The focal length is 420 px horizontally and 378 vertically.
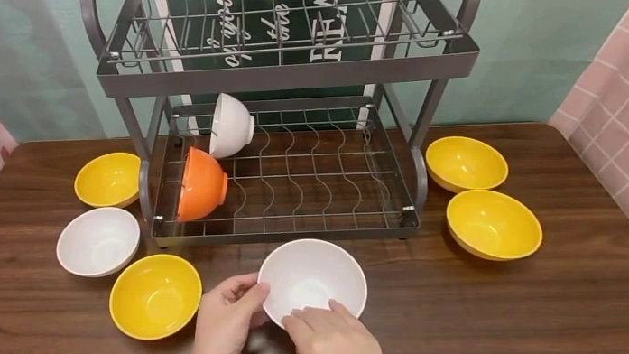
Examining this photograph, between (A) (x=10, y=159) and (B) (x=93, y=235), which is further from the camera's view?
(A) (x=10, y=159)

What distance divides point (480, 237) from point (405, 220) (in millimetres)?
93

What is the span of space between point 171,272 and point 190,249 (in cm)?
9.2

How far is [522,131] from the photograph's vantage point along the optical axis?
812 mm

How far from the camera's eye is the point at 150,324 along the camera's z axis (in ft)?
1.62

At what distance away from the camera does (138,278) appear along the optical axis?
0.50 metres

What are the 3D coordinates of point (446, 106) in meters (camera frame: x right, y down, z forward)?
(0.226, -0.139, 0.767)

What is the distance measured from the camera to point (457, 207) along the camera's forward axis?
61.3 cm

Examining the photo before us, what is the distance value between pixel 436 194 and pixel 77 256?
0.53 meters

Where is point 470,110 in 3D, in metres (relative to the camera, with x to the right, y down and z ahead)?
(0.269, -0.133, 0.782)

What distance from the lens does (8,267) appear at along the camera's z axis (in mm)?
553

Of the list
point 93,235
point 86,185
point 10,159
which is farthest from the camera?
point 10,159

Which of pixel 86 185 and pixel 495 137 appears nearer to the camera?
pixel 86 185

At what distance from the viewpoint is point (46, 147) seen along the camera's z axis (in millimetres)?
720

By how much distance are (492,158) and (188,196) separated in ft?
1.47

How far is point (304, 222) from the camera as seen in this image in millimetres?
657

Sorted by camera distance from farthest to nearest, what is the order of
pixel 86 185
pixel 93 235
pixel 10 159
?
pixel 10 159 > pixel 86 185 > pixel 93 235

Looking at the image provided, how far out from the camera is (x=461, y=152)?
67.7 cm

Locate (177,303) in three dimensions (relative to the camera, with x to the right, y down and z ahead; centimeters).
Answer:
(-16.7, 17.1, 50.5)

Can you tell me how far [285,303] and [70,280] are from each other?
318 mm

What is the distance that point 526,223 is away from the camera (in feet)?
1.98

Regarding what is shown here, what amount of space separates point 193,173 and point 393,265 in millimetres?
307
